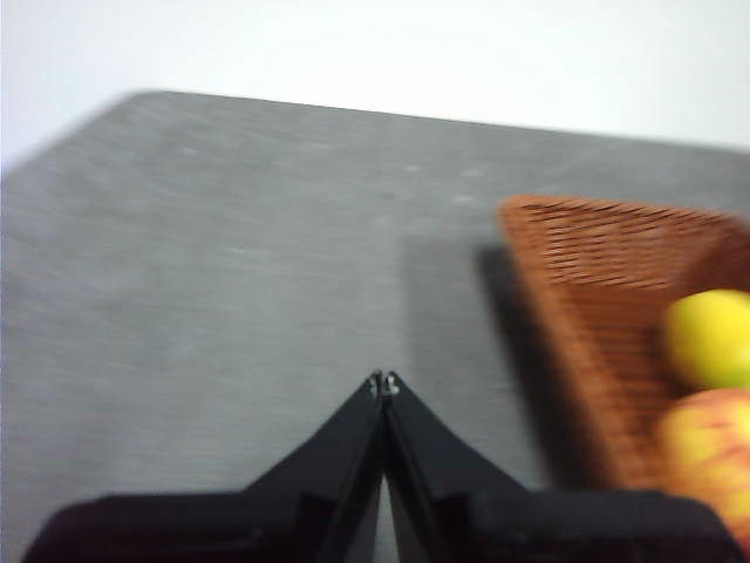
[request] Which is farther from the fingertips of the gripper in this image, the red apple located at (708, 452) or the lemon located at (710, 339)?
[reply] lemon
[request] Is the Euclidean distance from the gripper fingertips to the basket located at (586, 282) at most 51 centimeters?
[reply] Yep
